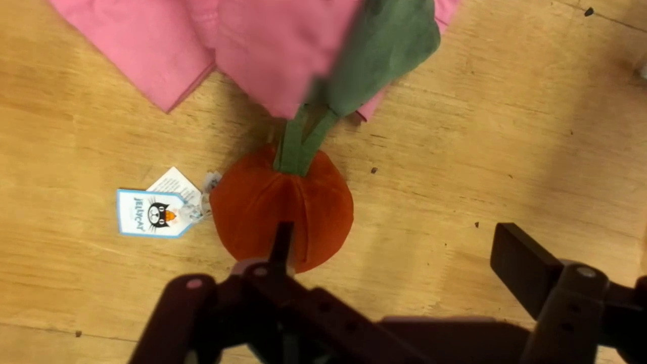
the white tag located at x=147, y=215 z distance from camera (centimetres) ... 25.3
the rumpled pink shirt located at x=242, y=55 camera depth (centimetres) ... 14.8
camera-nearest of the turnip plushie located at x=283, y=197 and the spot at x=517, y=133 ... turnip plushie located at x=283, y=197
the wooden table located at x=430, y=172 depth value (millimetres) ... 268
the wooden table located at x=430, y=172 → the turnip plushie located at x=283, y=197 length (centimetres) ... 12.3
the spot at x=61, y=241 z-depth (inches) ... 9.9
